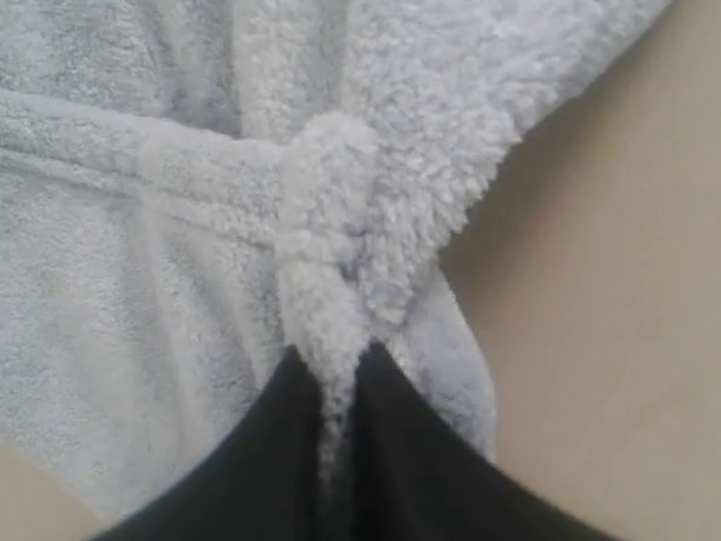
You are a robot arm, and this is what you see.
In terms of distance to the camera, between the spot at (89, 509) and the spot at (285, 497) the larger belongs to the spot at (89, 509).
The vector from the spot at (605, 509) to the spot at (693, 435) has a length of 28 mm.
For the spot at (267, 453) versus the spot at (605, 509), closer to the camera is the spot at (267, 453).
Of the two, the spot at (99, 405) and the spot at (693, 435), the farther is the spot at (99, 405).
In camera coordinates, the spot at (490, 124) has a depth of 131 mm.
The spot at (267, 453) and the spot at (89, 509) are 144 mm apart.
